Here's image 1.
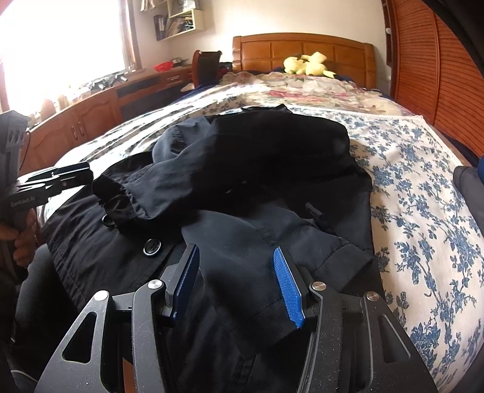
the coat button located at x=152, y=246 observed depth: 18.2cm
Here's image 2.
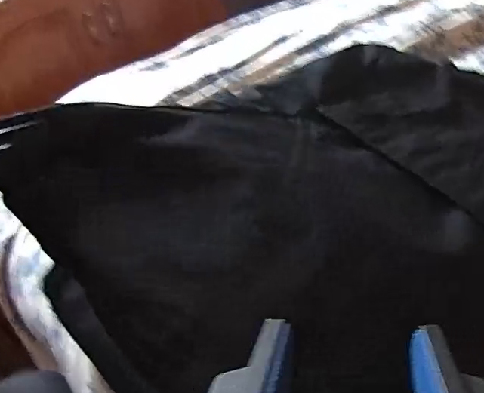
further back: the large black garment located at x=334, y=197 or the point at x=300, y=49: The point at x=300, y=49
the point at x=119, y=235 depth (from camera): 18.6cm
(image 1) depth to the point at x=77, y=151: 52.6cm
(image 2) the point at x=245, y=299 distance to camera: 15.7cm
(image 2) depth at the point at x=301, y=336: 14.6cm
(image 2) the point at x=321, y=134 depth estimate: 21.7cm
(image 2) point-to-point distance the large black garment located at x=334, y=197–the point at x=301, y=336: 6.0cm
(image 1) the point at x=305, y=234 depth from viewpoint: 14.1cm
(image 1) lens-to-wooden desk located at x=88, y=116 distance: 84.7cm
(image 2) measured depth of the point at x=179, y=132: 21.9cm
